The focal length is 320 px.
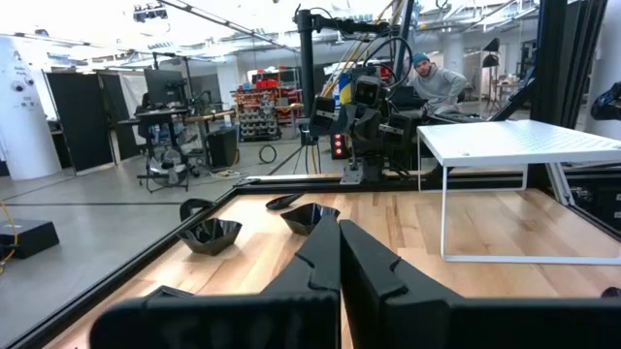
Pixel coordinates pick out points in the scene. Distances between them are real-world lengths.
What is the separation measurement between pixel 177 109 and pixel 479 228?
4298 millimetres

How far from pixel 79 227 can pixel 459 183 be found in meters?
3.732

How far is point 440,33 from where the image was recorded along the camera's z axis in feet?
12.364

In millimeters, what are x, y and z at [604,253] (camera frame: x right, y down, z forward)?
(337, 88, 360)

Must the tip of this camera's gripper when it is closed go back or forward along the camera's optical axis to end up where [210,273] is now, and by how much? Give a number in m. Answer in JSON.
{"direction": "forward", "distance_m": 0.340}

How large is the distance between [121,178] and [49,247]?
1976mm

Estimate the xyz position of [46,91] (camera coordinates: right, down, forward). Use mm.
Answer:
(-3860, -1240, 4489)

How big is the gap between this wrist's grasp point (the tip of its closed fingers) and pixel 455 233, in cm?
39.8

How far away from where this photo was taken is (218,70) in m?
4.725

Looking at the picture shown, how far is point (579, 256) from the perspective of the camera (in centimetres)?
36.2

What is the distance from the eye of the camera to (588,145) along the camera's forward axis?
36.9 cm

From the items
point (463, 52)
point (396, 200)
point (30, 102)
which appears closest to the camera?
point (396, 200)

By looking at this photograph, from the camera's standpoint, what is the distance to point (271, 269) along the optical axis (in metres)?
0.439

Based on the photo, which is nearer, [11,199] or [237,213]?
[237,213]

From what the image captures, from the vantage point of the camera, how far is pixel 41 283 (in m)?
2.237

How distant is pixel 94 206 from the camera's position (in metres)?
3.686

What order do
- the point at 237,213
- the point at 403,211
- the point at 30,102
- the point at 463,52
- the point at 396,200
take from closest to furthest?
the point at 403,211
the point at 396,200
the point at 237,213
the point at 463,52
the point at 30,102

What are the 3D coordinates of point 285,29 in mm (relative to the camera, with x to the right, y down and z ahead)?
(-390, -2104, 4451)

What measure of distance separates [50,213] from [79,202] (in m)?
0.298

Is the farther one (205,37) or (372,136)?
(205,37)

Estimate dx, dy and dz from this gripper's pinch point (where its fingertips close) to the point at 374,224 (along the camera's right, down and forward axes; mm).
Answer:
(90, 58, 405)

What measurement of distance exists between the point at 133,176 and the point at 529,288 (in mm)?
5150

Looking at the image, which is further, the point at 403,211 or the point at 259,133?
the point at 259,133

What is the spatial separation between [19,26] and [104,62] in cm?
95.1

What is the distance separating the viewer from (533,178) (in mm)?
577

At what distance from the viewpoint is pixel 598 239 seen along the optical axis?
38.6cm

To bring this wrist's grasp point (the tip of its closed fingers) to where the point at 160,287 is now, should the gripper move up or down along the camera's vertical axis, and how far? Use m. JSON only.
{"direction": "down", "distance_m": 0.132}
